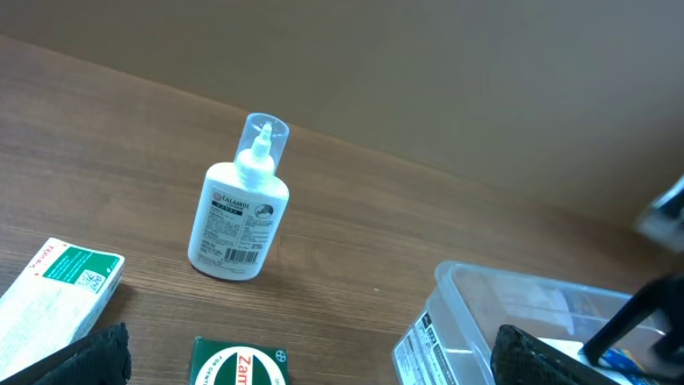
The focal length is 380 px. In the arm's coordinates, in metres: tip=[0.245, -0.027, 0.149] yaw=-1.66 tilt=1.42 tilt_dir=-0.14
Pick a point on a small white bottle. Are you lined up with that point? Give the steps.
Small white bottle: pixel (244, 199)
Where the gripper would land if it went straight down: below the image
Offset right in the image ≈ -0.023 m
Offset up in the image ≈ 0.162 m
Image right, in the arm's axes = (cos(yaw), sin(yaw)) = (cos(-1.66), sin(-1.66)) = (-0.089, -0.996)
Image up, in the arm's axes = (-sin(yaw), cos(yaw)) = (0.996, -0.089)
Move = offset right · image right + offset up · image up = -0.023 · (-0.089, -0.996) + 0.162 · (0.996, -0.089) = (0.163, 0.008) m
New position = tip + move = (0.245, -0.027) + (0.163, 0.008) = (0.408, -0.019) m
Length of the move = √(0.163² + 0.008²) = 0.163 m
Lined up (within 0.02 m)? 0.163 ≥ 0.02, so no
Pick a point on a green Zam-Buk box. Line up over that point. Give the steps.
Green Zam-Buk box: pixel (238, 376)
Where the gripper would land if it went straight down: below the image
Offset right in the image ≈ 0.004 m
Offset up in the image ≈ 0.068 m
Image right, in the arm's axes = (cos(yaw), sin(yaw)) = (cos(-1.66), sin(-1.66)) = (-0.089, -0.996)
Image up, in the arm's axes = (-sin(yaw), cos(yaw)) = (0.996, -0.089)
Move = offset right · image right + offset up · image up = 0.004 · (-0.089, -0.996) + 0.068 · (0.996, -0.089) = (0.067, -0.010) m
New position = tip + move = (0.245, -0.027) + (0.067, -0.010) = (0.312, -0.037) m
Length of the move = √(0.067² + (-0.010)²) = 0.068 m
Lined up before moving (within 0.02 m)? 0.068 ≥ 0.02, so no
